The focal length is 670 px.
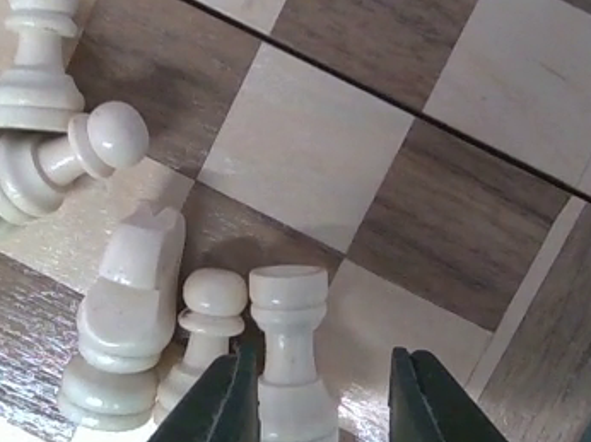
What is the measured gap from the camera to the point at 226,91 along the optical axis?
12.0 cm

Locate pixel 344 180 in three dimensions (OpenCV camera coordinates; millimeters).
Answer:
(9, -8, 121)

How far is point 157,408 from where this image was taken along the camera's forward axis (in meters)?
0.124

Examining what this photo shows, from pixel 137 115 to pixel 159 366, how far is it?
0.045m

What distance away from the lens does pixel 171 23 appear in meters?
0.118

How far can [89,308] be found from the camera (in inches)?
4.55

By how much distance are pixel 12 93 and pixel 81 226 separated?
29 millimetres

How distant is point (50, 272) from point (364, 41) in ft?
0.238

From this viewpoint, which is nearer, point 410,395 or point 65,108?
point 410,395

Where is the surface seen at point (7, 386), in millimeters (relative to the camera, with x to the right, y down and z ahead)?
(-55, 32, 133)

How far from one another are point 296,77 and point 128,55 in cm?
3.1

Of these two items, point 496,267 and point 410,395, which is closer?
point 410,395

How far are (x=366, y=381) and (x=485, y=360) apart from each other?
0.073 ft

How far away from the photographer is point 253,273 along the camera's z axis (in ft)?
0.399

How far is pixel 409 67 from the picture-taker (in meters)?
0.117

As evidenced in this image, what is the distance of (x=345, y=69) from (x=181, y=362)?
6.0 cm

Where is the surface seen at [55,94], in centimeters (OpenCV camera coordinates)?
(-4.0, -2.1, 11.0)

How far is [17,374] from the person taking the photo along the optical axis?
13.2cm

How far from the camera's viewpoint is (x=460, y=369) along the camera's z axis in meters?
0.125

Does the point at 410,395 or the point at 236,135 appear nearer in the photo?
the point at 410,395

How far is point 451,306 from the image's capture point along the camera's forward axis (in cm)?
12.3
